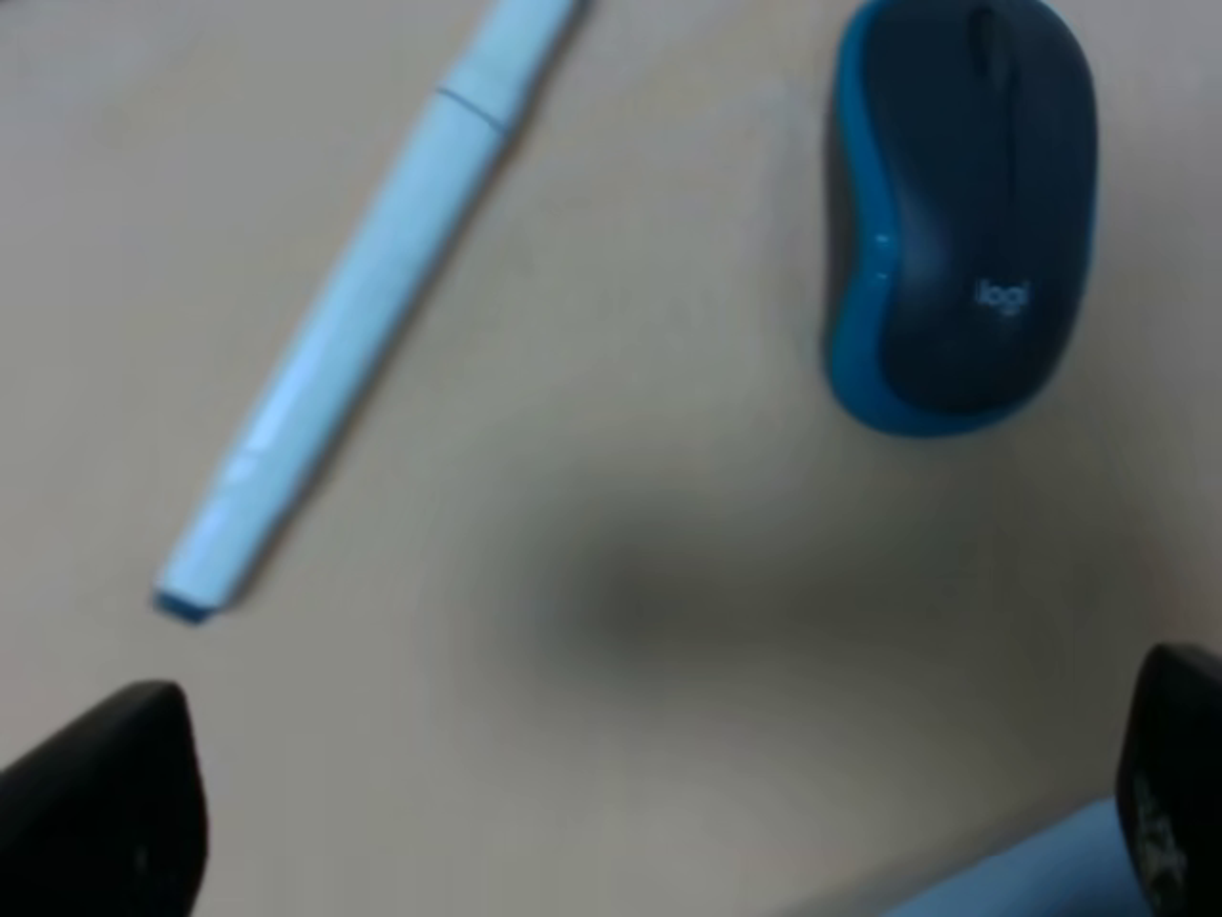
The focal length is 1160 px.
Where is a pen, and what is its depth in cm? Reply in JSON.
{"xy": [361, 304], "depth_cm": 24.3}
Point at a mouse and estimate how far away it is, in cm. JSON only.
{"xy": [963, 211], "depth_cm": 23.7}
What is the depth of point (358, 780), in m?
0.266
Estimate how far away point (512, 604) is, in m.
0.267
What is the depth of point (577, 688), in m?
0.273
